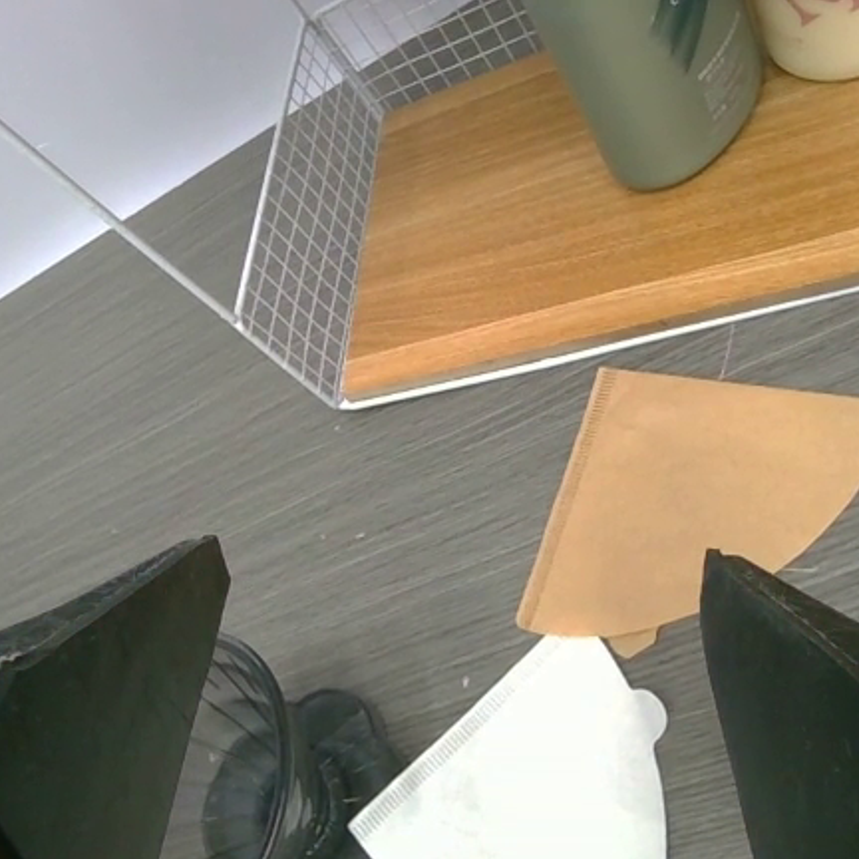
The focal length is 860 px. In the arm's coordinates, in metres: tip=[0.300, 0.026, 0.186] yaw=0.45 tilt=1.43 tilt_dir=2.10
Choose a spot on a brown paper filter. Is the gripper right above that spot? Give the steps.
Brown paper filter: pixel (724, 468)
Spot straight below the gripper: (727, 754)
Gap right in the image ≈ 0.014 m
Gap up in the image ≈ 0.101 m
Image right, in the arm's axes = (cos(yaw), sin(yaw)) = (cos(0.45), sin(0.45)) = (0.900, 0.435)
Image up, in the arm's axes = (-sin(yaw), cos(yaw)) = (-0.435, 0.900)
Move = gap right × image right + gap up × image up = 0.014 × (0.900, 0.435) + 0.101 × (-0.435, 0.900) = (-0.031, 0.097) m
New position = tip + move = (0.300, 0.026) + (-0.031, 0.097) = (0.269, 0.123) m
Distance to move = √((-0.031)² + 0.097²) = 0.102 m
Lined up (within 0.02 m)? 0.102 ≥ 0.02, so no
